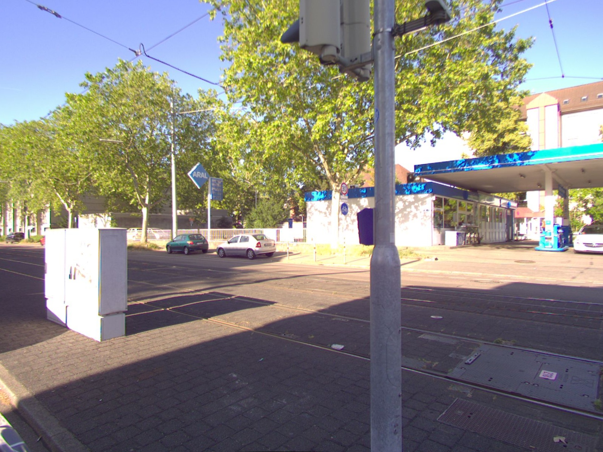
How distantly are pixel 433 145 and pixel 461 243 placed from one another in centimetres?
699

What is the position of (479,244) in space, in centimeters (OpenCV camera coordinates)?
(1249, 128, 2701)

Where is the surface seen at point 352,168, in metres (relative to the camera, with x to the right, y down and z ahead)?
(2.75, -3.01, 20.49)

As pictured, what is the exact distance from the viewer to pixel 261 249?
20986 mm

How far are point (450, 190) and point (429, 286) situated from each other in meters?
17.9

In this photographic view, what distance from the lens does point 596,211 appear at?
131 ft

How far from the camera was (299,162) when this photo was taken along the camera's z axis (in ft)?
81.9

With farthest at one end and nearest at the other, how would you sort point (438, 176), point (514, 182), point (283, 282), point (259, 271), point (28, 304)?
point (514, 182), point (438, 176), point (259, 271), point (283, 282), point (28, 304)

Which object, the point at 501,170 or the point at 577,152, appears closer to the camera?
the point at 577,152

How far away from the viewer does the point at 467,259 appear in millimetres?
17829

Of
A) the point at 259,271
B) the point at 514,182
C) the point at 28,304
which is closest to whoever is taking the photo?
the point at 28,304

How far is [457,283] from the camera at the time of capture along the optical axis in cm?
1034

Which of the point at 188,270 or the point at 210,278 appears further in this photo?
the point at 188,270

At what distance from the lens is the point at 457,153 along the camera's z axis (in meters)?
62.3

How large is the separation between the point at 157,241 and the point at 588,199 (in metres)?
43.7

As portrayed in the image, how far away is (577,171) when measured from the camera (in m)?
22.9

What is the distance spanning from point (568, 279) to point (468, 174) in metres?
12.3

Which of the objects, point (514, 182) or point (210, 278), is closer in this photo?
point (210, 278)

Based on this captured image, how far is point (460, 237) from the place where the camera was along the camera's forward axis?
24265 millimetres

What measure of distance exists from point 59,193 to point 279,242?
3121 cm

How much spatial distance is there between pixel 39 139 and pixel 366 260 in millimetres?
39630

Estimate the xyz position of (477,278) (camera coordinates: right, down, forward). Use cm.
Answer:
(554, 160, 1214)

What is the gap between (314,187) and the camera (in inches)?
2396
